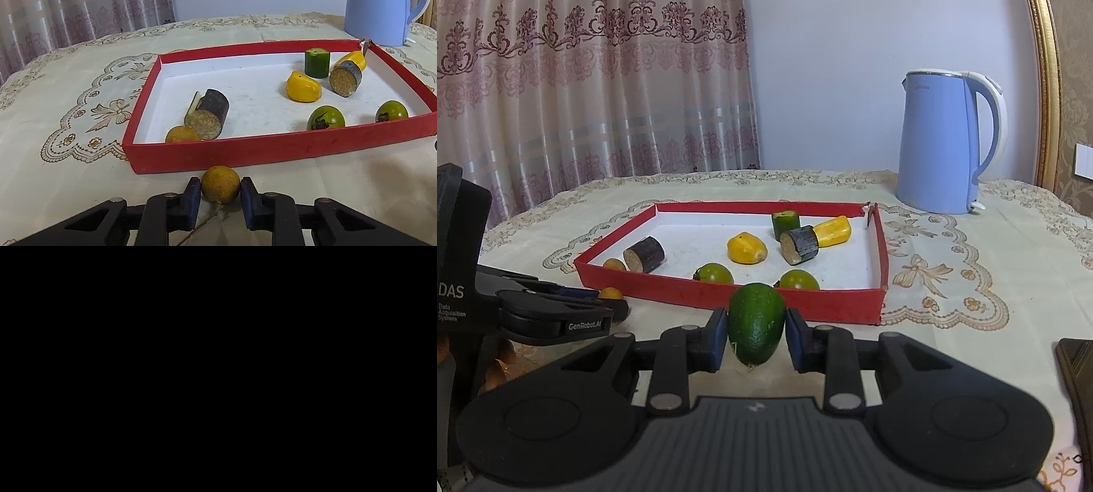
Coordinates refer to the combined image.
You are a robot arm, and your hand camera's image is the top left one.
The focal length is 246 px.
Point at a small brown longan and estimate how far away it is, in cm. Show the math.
Position in the image: (182, 134)
Endpoints: (166, 134), (197, 133)
Apparent span = √((197 − 166)² + (134 − 133)²) = 31 px
Real span ≈ 2.5 cm
Distance from the camera = focal length × real span / apparent span = 246 × 2.5 / 31 = 19.8 cm
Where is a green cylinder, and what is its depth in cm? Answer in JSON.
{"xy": [317, 63], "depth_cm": 28.4}
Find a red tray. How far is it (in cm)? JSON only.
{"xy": [281, 147], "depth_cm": 17.9}
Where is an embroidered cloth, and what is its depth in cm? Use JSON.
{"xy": [59, 90], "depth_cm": 36.3}
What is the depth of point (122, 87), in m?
0.334
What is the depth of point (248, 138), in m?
0.171
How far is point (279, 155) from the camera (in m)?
0.187
